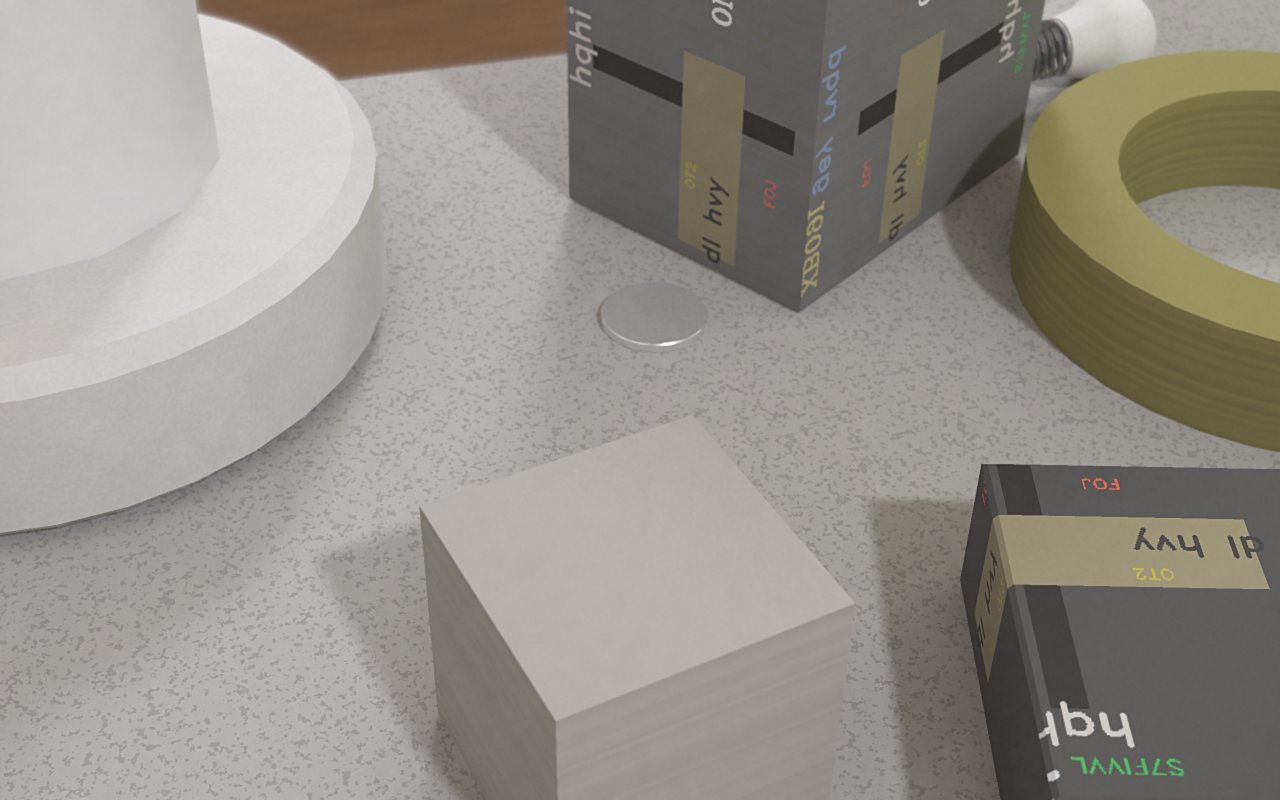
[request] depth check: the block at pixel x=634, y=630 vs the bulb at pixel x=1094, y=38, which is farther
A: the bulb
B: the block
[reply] A
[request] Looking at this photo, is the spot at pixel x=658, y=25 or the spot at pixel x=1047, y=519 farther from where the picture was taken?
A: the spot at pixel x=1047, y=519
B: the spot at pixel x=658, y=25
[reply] B
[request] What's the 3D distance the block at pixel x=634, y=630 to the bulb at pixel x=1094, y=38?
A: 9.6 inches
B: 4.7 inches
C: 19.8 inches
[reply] A
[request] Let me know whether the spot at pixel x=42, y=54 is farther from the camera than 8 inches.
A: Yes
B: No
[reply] A
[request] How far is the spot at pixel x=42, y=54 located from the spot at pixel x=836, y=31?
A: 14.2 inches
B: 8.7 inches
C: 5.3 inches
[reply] C
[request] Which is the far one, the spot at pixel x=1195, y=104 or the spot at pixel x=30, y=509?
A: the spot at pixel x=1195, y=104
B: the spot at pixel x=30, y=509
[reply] A
